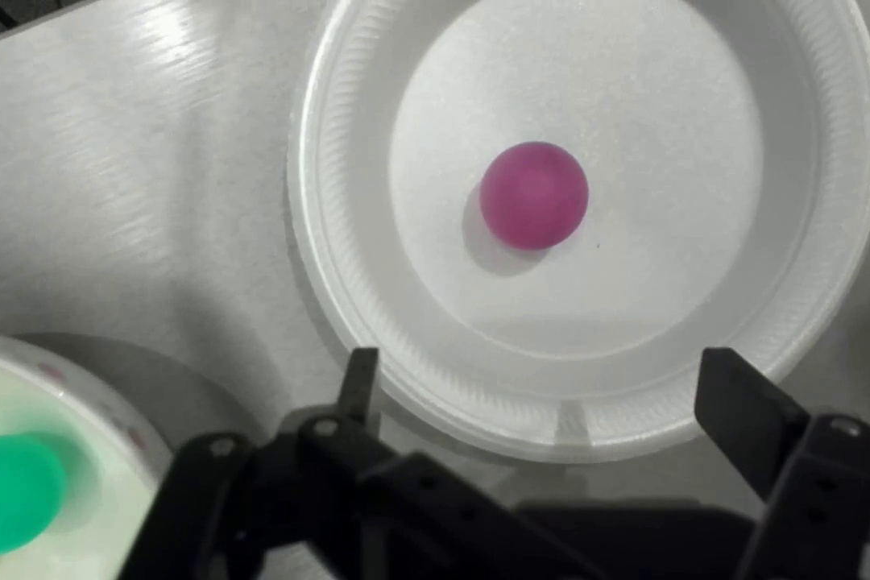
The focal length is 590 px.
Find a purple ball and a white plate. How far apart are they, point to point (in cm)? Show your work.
Purple ball: at (532, 184), depth: about 20.3 cm
White plate: at (707, 97), depth: about 23.5 cm
Gap in the image plane: about 8.5 cm
Depth gap = 23.5 - 20.3 = 3.2 cm
Distance = sqrt(gap in the image plane^2 + depth gap^2) = sqrt(8.5^2 + 3.2^2) = 9.1 cm
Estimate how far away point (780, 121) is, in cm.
23.4
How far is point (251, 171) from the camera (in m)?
0.225
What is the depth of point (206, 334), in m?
0.234
